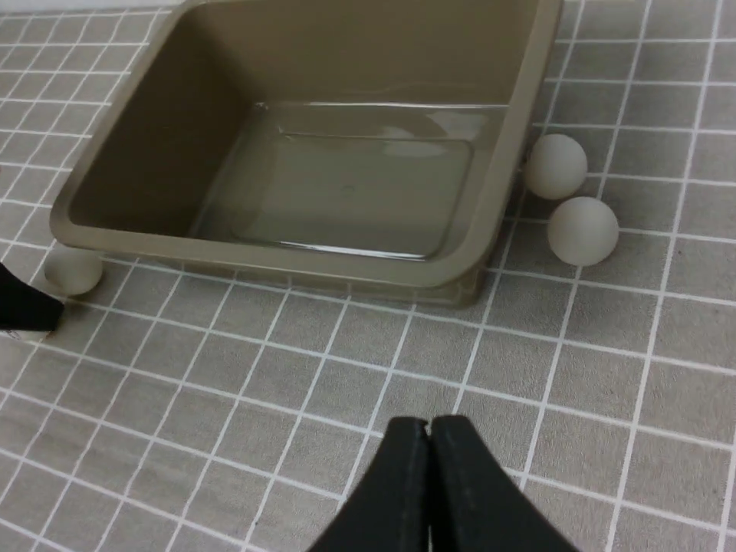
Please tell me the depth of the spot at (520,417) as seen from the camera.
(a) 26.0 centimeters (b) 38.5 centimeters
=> (b)
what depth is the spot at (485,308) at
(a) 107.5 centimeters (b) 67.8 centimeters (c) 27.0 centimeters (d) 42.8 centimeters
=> (d)
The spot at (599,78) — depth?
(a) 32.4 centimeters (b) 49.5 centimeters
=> (b)
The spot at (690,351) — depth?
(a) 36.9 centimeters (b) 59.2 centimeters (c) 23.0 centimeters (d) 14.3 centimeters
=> (a)
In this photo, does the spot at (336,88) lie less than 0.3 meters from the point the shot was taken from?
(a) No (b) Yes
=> (a)
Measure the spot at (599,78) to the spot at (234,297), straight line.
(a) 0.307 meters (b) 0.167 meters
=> (a)
